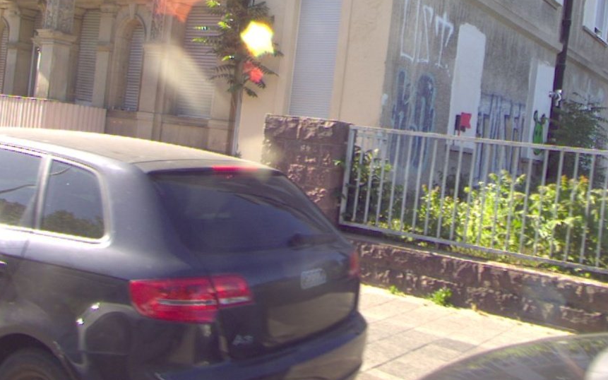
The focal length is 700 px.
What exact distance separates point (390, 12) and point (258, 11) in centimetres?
257

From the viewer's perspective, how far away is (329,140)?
774 centimetres

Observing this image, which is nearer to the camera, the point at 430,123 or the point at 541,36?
the point at 430,123

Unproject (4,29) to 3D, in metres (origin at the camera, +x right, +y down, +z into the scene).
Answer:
(-7.39, -3.83, 17.53)

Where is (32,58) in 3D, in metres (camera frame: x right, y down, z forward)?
(-6.48, -3.03, 16.90)

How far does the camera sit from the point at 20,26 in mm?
16635

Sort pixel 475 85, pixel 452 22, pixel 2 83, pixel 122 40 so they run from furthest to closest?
1. pixel 2 83
2. pixel 122 40
3. pixel 475 85
4. pixel 452 22

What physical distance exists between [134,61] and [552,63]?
31.7 feet

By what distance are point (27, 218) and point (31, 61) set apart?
15084 millimetres

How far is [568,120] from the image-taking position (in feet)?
50.9

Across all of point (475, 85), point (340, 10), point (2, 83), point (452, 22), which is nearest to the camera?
point (340, 10)

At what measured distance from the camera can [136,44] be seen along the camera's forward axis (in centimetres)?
1461

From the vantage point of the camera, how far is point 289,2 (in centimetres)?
1153

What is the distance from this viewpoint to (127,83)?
14.7 meters

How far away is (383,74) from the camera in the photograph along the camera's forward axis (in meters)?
10.4

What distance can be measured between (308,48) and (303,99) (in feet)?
2.69

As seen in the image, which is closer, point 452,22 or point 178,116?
point 452,22

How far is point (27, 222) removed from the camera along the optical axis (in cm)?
302

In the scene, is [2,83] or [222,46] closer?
[222,46]

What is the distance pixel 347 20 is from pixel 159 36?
443cm

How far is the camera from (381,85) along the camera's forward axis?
10.4 meters

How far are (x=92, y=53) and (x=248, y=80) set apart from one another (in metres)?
5.21

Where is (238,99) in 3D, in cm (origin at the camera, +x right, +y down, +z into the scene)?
(-115, -153, 1236)
